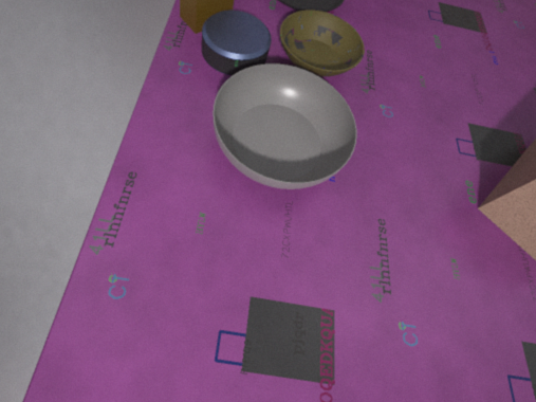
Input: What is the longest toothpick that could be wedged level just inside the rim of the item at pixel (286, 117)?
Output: 5.7 inches
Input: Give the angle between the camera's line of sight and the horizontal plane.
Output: 63 degrees
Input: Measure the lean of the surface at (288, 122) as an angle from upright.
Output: 90 degrees
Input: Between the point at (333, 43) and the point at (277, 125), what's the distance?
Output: 6.7 inches
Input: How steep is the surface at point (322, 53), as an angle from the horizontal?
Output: 0 degrees
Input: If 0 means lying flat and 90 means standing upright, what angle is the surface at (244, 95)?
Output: 48 degrees
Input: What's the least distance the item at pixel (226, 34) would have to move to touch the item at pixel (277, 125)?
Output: 1.1 inches
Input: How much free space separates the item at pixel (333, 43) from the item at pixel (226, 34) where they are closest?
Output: 0.4 inches
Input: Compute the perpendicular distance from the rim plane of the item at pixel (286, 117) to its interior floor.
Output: 1.6 inches
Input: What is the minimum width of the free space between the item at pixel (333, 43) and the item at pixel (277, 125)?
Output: 1.0 inches
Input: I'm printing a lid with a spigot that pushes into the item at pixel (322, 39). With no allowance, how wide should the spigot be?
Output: 4.2 inches
